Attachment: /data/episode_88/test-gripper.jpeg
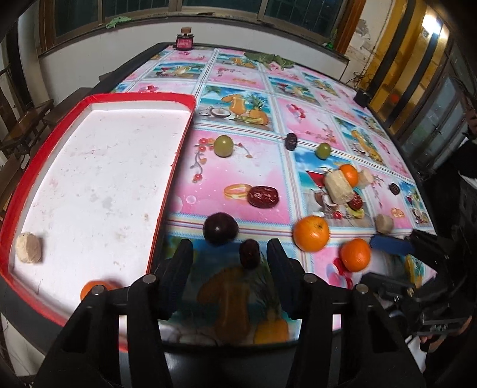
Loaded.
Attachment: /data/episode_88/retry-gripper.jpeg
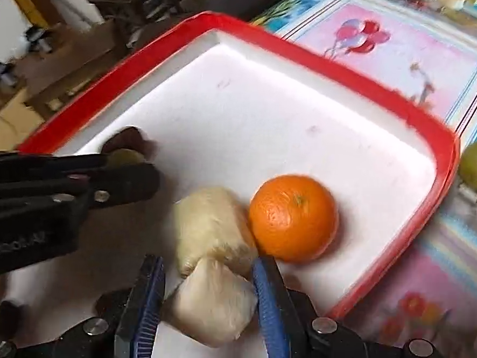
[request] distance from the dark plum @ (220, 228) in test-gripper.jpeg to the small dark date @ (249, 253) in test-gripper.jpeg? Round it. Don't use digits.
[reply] Three centimetres
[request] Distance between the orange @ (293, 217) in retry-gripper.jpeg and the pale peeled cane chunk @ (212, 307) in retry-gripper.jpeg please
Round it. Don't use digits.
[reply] Four centimetres
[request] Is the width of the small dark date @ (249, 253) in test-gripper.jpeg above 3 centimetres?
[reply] No
